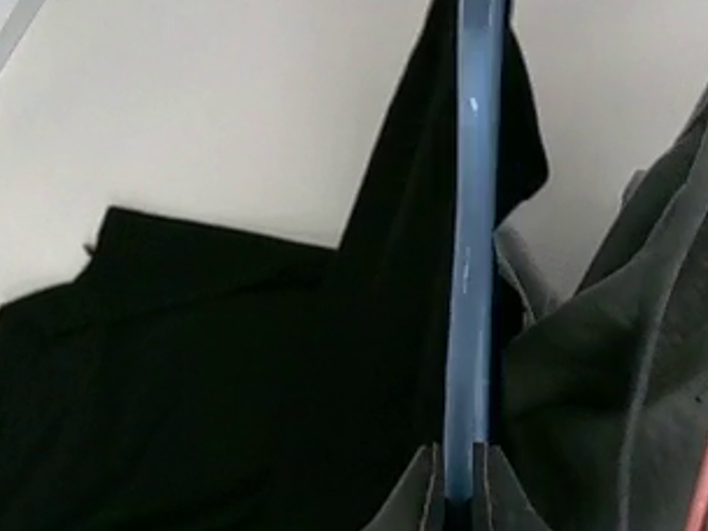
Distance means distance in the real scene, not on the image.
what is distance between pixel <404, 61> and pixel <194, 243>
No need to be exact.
Looks like 160 mm.
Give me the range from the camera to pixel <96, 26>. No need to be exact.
The depth is 582 mm.
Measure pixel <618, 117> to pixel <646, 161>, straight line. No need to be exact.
Approximately 30 mm.
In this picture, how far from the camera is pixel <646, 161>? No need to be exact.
506 mm, roughly.
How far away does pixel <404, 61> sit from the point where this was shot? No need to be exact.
That's 543 mm.
